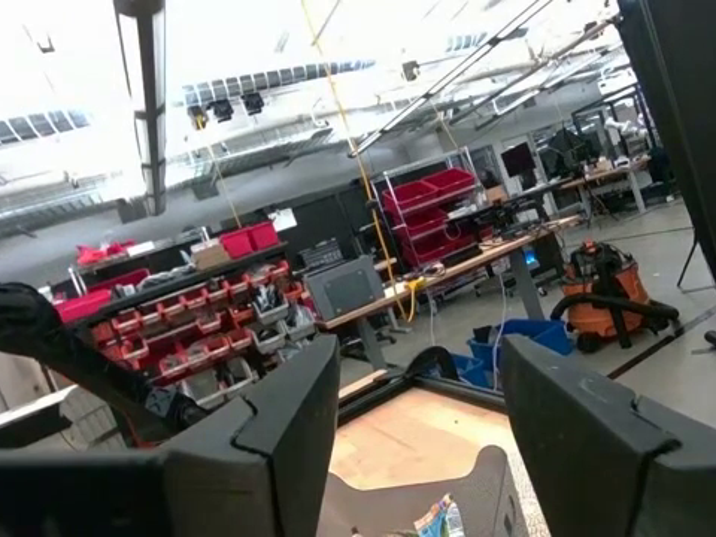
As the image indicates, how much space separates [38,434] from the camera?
4081 mm

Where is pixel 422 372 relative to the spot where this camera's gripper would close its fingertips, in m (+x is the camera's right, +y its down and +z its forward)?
(0.101, 0.164, 0.742)

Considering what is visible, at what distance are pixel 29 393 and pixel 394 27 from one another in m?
5.131

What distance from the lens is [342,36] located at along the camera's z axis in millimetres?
4604

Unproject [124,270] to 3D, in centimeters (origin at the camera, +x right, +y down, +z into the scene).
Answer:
(-211.2, 2.0, 443.5)

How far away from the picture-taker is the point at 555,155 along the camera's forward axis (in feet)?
18.420

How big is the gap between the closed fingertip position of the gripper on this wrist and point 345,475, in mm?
568

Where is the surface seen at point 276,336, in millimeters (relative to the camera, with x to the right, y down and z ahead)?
(-389, 326, 2336)

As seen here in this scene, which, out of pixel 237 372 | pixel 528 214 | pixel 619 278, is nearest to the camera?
pixel 237 372

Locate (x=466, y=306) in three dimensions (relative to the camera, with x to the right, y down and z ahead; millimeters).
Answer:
(1076, 377, 4763)

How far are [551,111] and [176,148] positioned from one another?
435.8 centimetres

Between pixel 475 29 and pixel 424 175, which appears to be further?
pixel 424 175

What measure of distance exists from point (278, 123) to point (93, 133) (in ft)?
5.745

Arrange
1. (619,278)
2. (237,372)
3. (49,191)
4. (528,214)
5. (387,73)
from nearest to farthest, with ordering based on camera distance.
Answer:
1. (237,372)
2. (619,278)
3. (528,214)
4. (49,191)
5. (387,73)

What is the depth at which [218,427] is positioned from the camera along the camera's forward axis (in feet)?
0.212

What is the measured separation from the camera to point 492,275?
4879 millimetres

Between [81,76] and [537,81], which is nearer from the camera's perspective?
[81,76]

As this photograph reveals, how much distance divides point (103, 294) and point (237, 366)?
2.654 ft

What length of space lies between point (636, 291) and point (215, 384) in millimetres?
2389

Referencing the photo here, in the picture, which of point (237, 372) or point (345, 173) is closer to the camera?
point (237, 372)

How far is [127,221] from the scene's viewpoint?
17.282 feet

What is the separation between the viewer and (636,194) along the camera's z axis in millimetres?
5902

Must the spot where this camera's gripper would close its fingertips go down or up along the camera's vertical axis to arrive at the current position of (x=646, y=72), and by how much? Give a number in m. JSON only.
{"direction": "up", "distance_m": 0.888}

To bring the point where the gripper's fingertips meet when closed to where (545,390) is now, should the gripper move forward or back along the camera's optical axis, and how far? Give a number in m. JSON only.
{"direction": "back", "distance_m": 0.026}

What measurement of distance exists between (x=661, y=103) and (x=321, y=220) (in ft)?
12.357

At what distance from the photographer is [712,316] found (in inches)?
104.81

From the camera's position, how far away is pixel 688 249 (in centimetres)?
412.5
